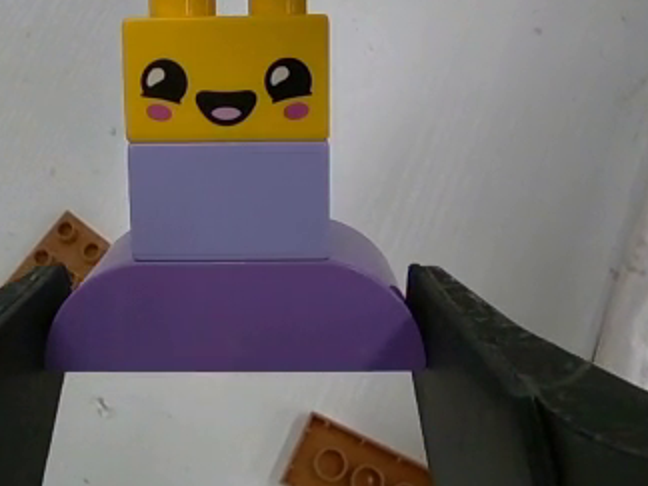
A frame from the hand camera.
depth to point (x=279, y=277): 125 millimeters.
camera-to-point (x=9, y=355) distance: 111 millimeters.
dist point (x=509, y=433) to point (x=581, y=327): 272 millimeters.
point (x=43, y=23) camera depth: 382 millimeters.
